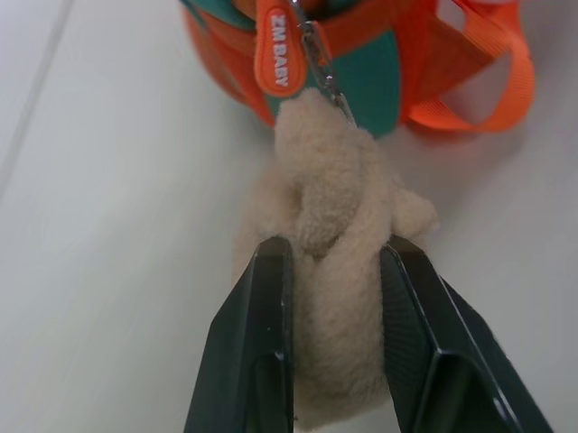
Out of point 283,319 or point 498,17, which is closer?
point 283,319

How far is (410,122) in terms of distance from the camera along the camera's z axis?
203mm

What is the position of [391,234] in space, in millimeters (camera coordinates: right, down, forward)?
(25, 4, 86)

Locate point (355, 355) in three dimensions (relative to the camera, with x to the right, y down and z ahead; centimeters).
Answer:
(1.4, 2.9, 7.5)

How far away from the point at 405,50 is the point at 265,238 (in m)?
0.096

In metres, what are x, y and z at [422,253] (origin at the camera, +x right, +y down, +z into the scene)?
(0.028, 0.008, 0.075)

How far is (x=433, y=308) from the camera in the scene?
0.211ft

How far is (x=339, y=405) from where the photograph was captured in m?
0.077

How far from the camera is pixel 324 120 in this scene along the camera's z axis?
85 millimetres

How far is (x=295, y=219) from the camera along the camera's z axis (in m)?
0.088

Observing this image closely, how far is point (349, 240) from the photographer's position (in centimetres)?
8.2

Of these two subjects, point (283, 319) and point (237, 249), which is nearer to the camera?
point (283, 319)

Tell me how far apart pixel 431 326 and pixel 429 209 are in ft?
0.143

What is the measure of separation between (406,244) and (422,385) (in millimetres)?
30

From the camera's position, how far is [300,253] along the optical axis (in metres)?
0.085

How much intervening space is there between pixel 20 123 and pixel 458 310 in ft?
1.207

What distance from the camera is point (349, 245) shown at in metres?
0.082

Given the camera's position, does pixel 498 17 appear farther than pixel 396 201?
Yes

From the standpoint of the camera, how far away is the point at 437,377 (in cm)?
6.0

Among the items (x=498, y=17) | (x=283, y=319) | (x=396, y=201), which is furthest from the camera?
(x=498, y=17)

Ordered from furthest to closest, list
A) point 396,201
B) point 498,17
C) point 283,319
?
point 498,17
point 396,201
point 283,319

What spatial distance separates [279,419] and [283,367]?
0.011 m
